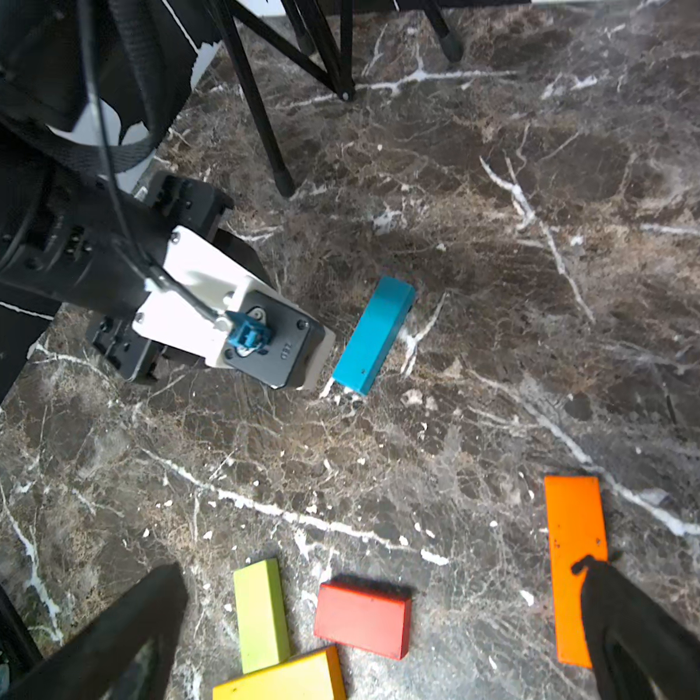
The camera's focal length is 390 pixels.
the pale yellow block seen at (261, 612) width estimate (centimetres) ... 3.5
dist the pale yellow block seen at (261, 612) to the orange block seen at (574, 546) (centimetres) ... 20.8
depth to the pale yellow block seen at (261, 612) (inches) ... 10.7
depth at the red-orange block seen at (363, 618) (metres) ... 0.247
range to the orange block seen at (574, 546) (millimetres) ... 219
